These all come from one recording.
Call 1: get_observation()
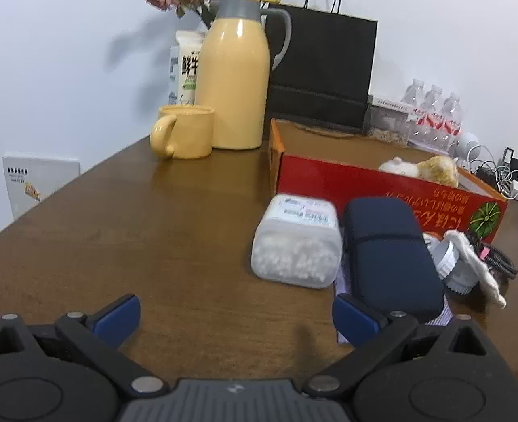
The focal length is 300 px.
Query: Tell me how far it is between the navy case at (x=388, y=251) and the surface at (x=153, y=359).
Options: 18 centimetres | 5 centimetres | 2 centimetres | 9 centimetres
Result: 18 centimetres
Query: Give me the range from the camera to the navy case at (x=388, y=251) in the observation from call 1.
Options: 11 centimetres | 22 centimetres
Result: 22 centimetres
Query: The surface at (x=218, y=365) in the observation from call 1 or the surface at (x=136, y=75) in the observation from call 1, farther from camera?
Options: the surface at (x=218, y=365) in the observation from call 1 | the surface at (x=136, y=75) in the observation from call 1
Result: the surface at (x=136, y=75) in the observation from call 1
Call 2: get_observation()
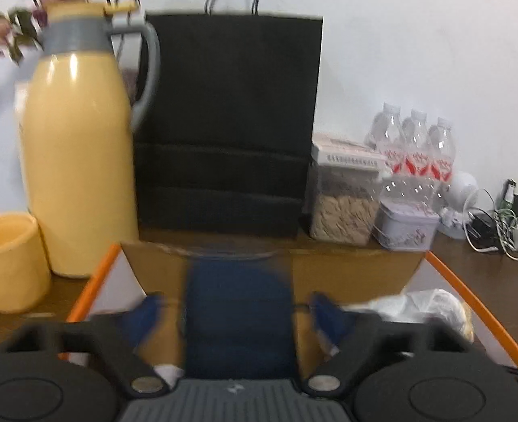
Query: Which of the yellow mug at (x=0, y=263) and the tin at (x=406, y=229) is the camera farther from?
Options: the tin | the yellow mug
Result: the tin
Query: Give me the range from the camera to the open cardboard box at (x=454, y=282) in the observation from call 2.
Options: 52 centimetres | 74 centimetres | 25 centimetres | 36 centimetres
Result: 25 centimetres
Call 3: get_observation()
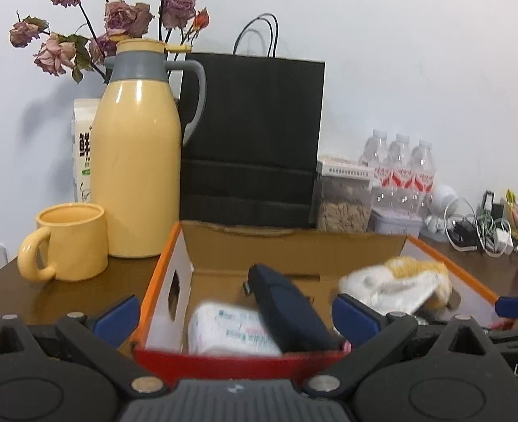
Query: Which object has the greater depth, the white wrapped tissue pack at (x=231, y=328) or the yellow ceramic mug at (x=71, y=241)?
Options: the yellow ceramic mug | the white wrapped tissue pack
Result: the yellow ceramic mug
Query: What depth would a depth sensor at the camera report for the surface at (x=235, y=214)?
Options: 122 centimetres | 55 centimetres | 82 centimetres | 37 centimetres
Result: 55 centimetres
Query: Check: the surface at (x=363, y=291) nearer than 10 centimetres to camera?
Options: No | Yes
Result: No
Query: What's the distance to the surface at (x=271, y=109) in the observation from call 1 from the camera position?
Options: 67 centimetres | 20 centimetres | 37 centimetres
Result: 67 centimetres
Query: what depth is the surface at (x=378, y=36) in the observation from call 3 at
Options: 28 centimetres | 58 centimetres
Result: 58 centimetres
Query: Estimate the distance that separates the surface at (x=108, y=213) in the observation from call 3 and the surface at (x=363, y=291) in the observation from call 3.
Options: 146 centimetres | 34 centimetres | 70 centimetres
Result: 34 centimetres
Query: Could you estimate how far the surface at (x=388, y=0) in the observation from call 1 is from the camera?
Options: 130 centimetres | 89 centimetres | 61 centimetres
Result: 61 centimetres
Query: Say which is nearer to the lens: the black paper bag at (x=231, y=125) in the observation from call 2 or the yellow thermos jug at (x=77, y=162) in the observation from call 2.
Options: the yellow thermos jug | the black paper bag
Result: the yellow thermos jug
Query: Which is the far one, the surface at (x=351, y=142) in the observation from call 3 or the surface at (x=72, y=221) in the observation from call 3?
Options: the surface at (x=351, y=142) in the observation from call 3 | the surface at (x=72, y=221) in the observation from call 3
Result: the surface at (x=351, y=142) in the observation from call 3
